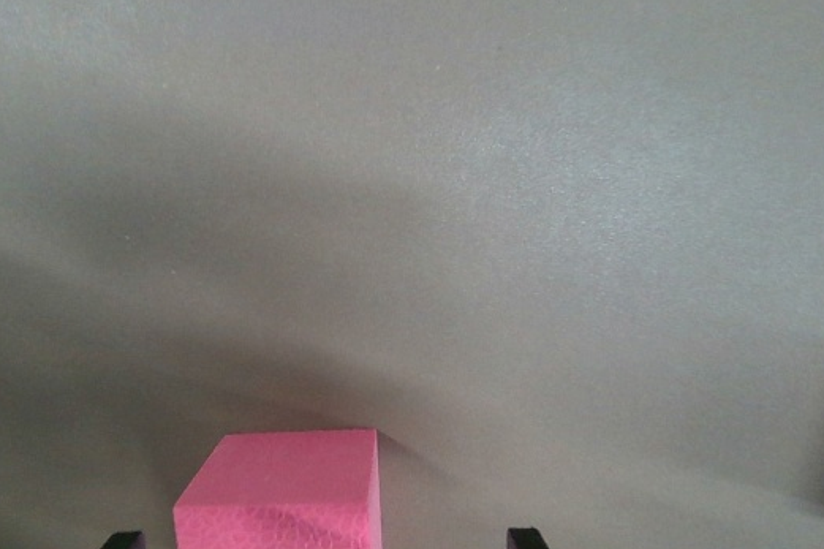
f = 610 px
Query: Determine whether the deep pink block at column 279, row 541 is positioned to the right of the gripper in the frame. Answer yes or no.
Result: No.
Query: camera view, up or down, to get the fingers pointed at the deep pink block at column 279, row 541
Tell me briefly.
Result: Down, in the camera frame.
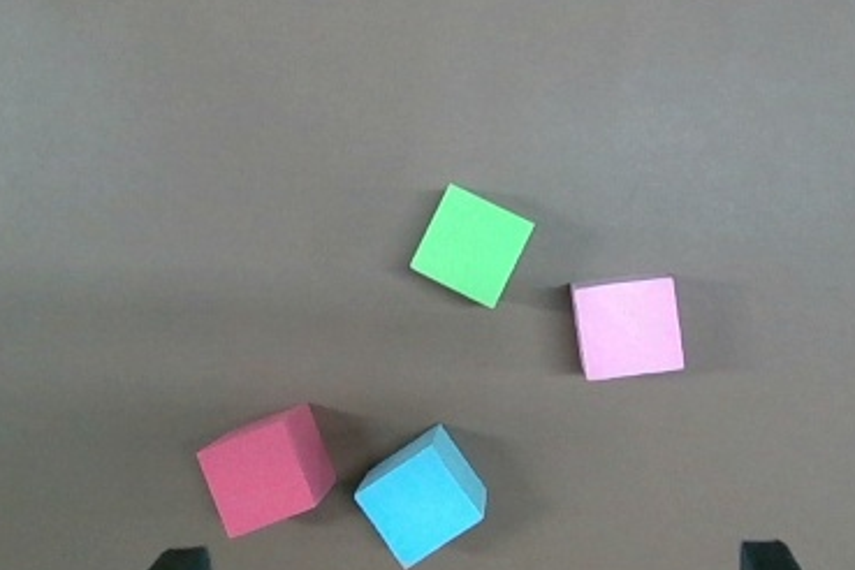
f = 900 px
Query: Determine whether the green block at column 473, row 239 is positioned to the right of the gripper in the frame. Answer yes or no.
Result: No.
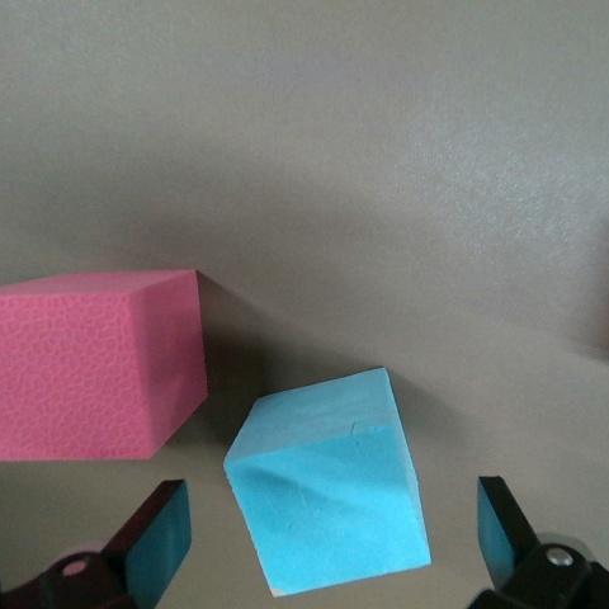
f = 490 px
Query: Determine whether the pink block at column 86, row 368 is positioned to the right of the gripper in the frame. Answer yes or no.
Result: No.
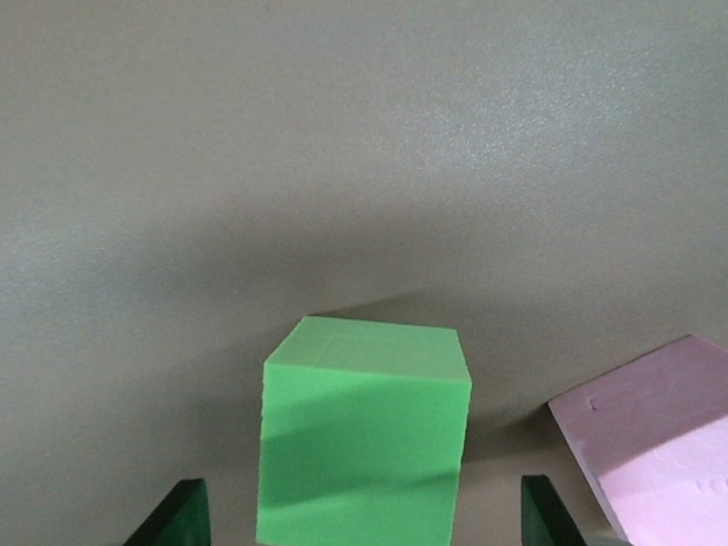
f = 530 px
Query: Determine whether the pink block at column 698, row 447 is positioned to the right of the gripper in the frame. Answer yes or no.
Result: Yes.
